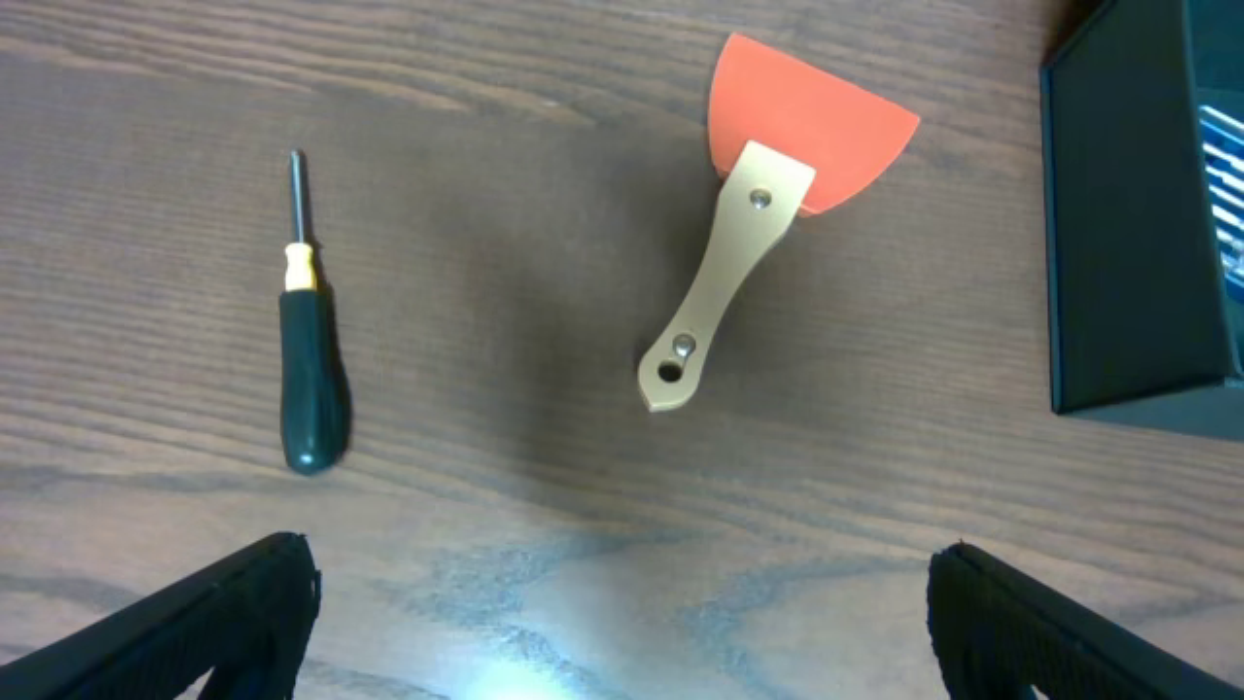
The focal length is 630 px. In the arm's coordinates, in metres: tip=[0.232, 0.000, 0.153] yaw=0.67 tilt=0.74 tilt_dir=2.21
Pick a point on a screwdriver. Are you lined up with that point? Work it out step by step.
Screwdriver: pixel (313, 378)
Spot straight below the gripper: (611, 548)
Gap right in the picture ≈ -0.121 m
Gap up in the picture ≈ 0.065 m
Picture right, in the arm's axes = (cos(yaw), sin(yaw)) = (cos(0.67), sin(0.67)) = (0.784, 0.621)
Picture up, in the arm's axes = (-sin(yaw), cos(yaw)) = (-0.621, 0.784)
Move = gap right × picture right + gap up × picture up = -0.121 × (0.784, 0.621) + 0.065 × (-0.621, 0.784) = (-0.135, -0.024) m
Target = tip + move = (0.232, 0.000) + (-0.135, -0.024) = (0.097, -0.024) m
Length of the move = √((-0.135)² + (-0.024)²) = 0.137 m
Lined up (within 0.02 m)? 0.137 ≥ 0.02, so no
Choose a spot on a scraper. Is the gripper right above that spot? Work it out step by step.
Scraper: pixel (809, 137)
Spot straight below the gripper: (611, 548)
Gap right in the picture ≈ 0.089 m
Gap up in the picture ≈ 0.182 m
Picture right, in the arm's axes = (cos(yaw), sin(yaw)) = (cos(0.67), sin(0.67)) = (0.784, 0.621)
Picture up, in the arm's axes = (-sin(yaw), cos(yaw)) = (-0.621, 0.784)
Move = gap right × picture right + gap up × picture up = 0.089 × (0.784, 0.621) + 0.182 × (-0.621, 0.784) = (-0.043, 0.198) m
Target = tip + move = (0.232, 0.000) + (-0.043, 0.198) = (0.189, 0.198) m
Length of the move = √((-0.043)² + 0.198²) = 0.203 m
Lined up (within 0.02 m)? 0.203 ≥ 0.02, so no
